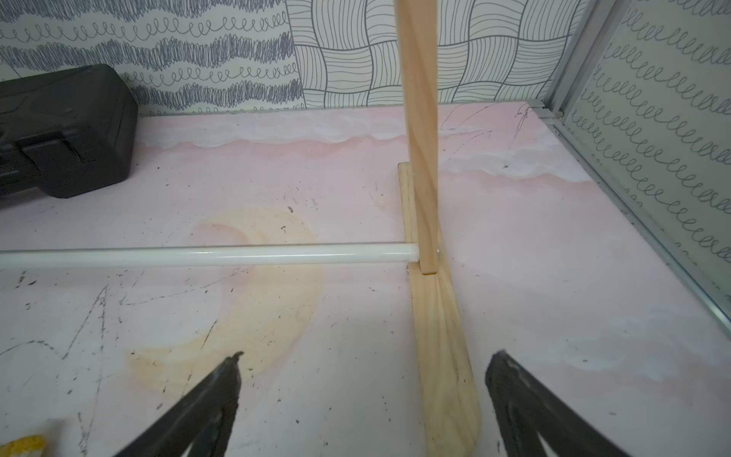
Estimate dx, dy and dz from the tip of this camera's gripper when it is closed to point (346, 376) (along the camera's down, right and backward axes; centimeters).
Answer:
(3.8, -1.0, -6.3)

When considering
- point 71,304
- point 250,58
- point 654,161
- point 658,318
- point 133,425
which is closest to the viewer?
point 133,425

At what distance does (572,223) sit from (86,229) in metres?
0.45

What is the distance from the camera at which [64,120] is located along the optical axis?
0.24 m

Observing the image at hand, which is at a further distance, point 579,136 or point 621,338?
point 579,136

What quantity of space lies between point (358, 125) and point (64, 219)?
32.8 centimetres

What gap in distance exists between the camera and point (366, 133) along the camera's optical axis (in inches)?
13.10

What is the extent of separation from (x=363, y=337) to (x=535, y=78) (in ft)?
1.44

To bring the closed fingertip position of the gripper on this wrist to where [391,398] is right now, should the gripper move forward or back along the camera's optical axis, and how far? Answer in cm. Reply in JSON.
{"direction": "forward", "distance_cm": 5.5}

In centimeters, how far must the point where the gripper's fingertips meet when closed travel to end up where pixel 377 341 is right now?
7.9

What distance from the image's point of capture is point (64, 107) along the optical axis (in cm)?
25.8

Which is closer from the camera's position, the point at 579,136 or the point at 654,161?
the point at 654,161

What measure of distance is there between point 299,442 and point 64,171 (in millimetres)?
323

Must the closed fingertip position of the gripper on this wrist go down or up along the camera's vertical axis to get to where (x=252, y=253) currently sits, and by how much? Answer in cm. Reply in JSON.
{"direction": "up", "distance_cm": 3.0}

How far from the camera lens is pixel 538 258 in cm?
20.5

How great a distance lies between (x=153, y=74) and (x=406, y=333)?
479 millimetres

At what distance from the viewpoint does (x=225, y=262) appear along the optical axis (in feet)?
0.63

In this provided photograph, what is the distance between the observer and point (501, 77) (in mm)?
386

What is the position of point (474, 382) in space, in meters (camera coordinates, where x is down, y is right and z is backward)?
(0.081, 0.062, -0.140)

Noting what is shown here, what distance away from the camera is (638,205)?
0.960 feet

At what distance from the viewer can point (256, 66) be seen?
0.37 metres

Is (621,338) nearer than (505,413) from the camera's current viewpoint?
No

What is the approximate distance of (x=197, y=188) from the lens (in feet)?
0.90

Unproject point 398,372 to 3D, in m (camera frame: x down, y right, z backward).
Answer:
(0.086, 0.023, -0.159)

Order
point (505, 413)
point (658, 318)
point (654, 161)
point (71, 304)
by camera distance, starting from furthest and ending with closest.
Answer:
point (654, 161) → point (71, 304) → point (658, 318) → point (505, 413)

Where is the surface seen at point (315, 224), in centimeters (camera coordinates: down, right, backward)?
(0.1, -4.3, -23.7)

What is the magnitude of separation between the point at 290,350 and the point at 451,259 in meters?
0.14
